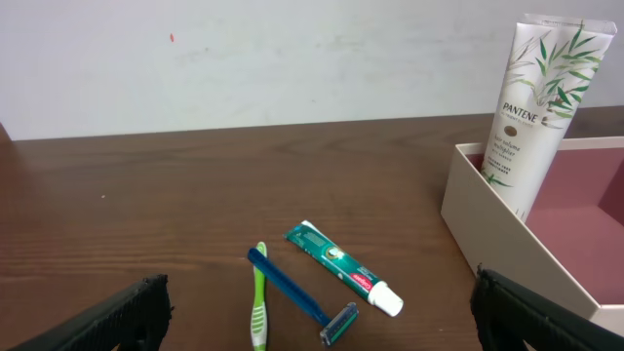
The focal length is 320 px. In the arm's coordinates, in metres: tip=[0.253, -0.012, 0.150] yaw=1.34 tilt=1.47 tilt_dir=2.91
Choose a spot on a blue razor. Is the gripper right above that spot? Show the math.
Blue razor: pixel (292, 291)
Where the gripper would land: below the image
Gap right in the image ≈ -0.022 m
Gap up in the image ≈ 0.119 m
Image right, in the arm's axes = (cos(yaw), sin(yaw)) = (cos(1.34), sin(1.34)) = (0.229, 0.973)
Image up, in the arm's axes = (-sin(yaw), cos(yaw)) = (-0.973, 0.229)
Move = gap right × image right + gap up × image up = -0.022 × (0.229, 0.973) + 0.119 × (-0.973, 0.229) = (-0.121, 0.006) m
New position = tip + move = (0.253, -0.012) + (-0.121, 0.006) = (0.132, -0.006) m
Distance to move = √((-0.121)² + 0.006²) = 0.121 m
Lined up (within 0.02 m)? 0.121 ≥ 0.02, so no
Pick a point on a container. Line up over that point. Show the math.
Container: pixel (507, 243)
Where the gripper would land: below the image
Gap right in the image ≈ 0.142 m
Gap up in the image ≈ 0.111 m
Image right, in the arm's axes = (cos(yaw), sin(yaw)) = (cos(1.34), sin(1.34)) = (0.229, 0.973)
Image up, in the arm's axes = (-sin(yaw), cos(yaw)) = (-0.973, 0.229)
Move = gap right × image right + gap up × image up = 0.142 × (0.229, 0.973) + 0.111 × (-0.973, 0.229) = (-0.075, 0.164) m
New position = tip + move = (0.253, -0.012) + (-0.075, 0.164) = (0.178, 0.152) m
Distance to move = √((-0.075)² + 0.164²) = 0.180 m
Lined up before the move (within 0.02 m)? 0.180 ≥ 0.02, so no
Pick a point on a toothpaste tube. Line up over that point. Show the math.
Toothpaste tube: pixel (340, 268)
Where the gripper would land: below the image
Gap right in the image ≈ 0.022 m
Gap up in the image ≈ 0.139 m
Image right, in the arm's axes = (cos(yaw), sin(yaw)) = (cos(1.34), sin(1.34)) = (0.229, 0.973)
Image up, in the arm's axes = (-sin(yaw), cos(yaw)) = (-0.973, 0.229)
Move = gap right × image right + gap up × image up = 0.022 × (0.229, 0.973) + 0.139 × (-0.973, 0.229) = (-0.130, 0.053) m
New position = tip + move = (0.253, -0.012) + (-0.130, 0.053) = (0.123, 0.041) m
Distance to move = √((-0.130)² + 0.053²) = 0.140 m
Lined up before the move (within 0.02 m)? 0.140 ≥ 0.02, so no
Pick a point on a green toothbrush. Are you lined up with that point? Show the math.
Green toothbrush: pixel (259, 307)
Where the gripper would land: below the image
Gap right in the image ≈ -0.047 m
Gap up in the image ≈ 0.099 m
Image right, in the arm's axes = (cos(yaw), sin(yaw)) = (cos(1.34), sin(1.34)) = (0.229, 0.973)
Image up, in the arm's axes = (-sin(yaw), cos(yaw)) = (-0.973, 0.229)
Move = gap right × image right + gap up × image up = -0.047 × (0.229, 0.973) + 0.099 × (-0.973, 0.229) = (-0.107, -0.023) m
New position = tip + move = (0.253, -0.012) + (-0.107, -0.023) = (0.146, -0.035) m
Distance to move = √((-0.107)² + (-0.023)²) = 0.109 m
Lined up (within 0.02 m)? 0.109 ≥ 0.02, so no
